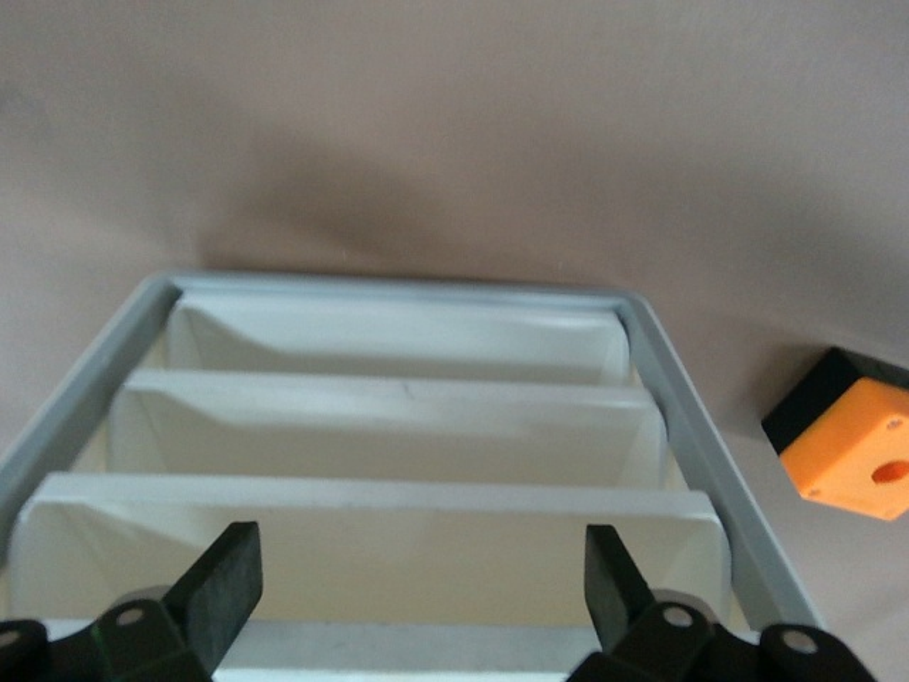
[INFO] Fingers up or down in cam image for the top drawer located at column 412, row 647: down
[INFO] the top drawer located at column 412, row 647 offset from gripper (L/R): 4 mm left
